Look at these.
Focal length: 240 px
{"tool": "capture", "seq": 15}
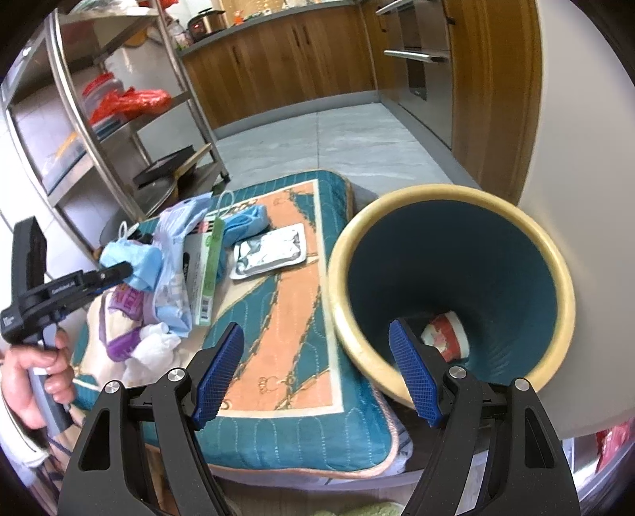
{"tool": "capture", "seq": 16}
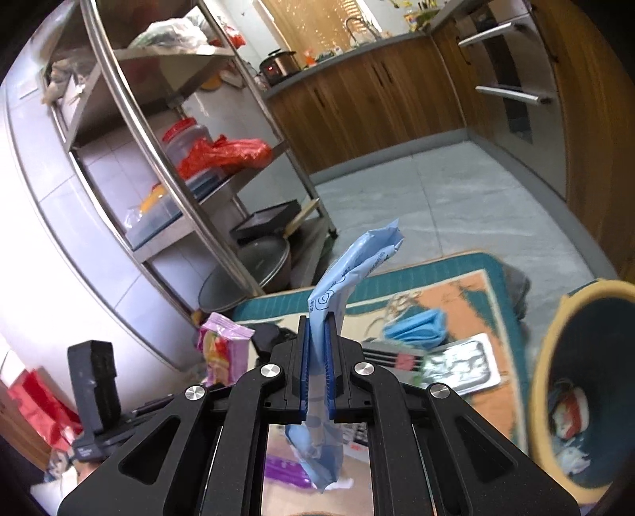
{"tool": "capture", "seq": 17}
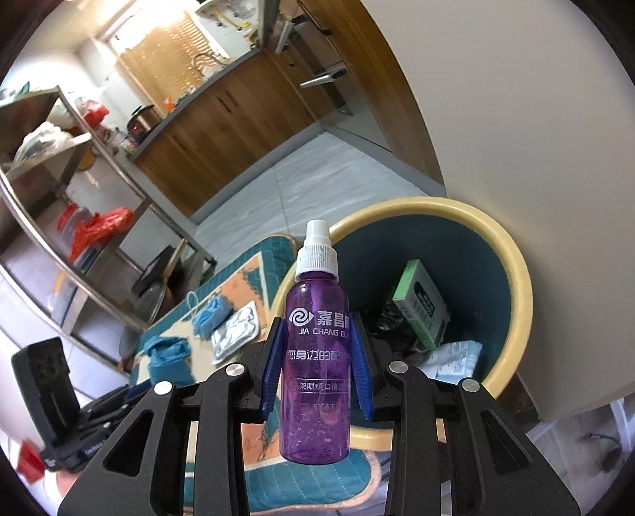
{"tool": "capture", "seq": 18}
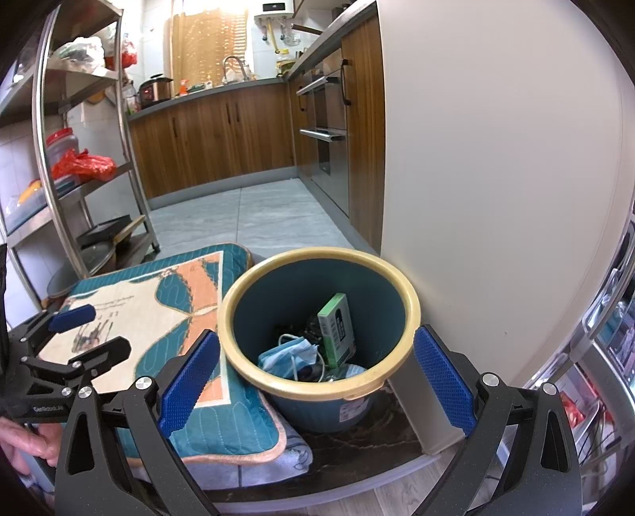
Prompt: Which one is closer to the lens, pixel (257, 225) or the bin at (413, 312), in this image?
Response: The bin at (413, 312).

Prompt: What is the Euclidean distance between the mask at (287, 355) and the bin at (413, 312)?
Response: 17.5 centimetres.

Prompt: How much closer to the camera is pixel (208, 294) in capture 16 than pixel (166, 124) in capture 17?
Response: 54.1 centimetres.

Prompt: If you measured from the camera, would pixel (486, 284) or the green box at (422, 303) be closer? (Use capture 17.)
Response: Pixel (486, 284).

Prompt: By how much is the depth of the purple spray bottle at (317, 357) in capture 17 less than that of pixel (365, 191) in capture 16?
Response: 118.6 centimetres.

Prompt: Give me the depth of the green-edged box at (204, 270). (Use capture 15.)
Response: 24.5 centimetres.

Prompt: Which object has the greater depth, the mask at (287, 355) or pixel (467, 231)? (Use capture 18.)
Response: The mask at (287, 355).

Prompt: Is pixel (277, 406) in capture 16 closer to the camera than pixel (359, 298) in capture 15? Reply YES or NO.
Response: YES.

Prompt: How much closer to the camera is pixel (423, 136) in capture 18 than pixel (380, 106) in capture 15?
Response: 107.2 centimetres.

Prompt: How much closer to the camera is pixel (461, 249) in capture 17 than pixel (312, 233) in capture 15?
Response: 6.5 centimetres.

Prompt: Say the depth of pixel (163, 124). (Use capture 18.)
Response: 125.6 centimetres.

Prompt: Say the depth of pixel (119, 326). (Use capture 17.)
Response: 75.2 centimetres.

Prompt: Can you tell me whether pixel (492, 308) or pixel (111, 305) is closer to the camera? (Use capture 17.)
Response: Pixel (492, 308).

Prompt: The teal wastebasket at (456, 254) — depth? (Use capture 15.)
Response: 30.6 centimetres.

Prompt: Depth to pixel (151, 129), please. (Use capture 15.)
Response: 87.2 centimetres.

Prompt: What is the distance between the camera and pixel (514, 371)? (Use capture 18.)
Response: 15.2 centimetres.

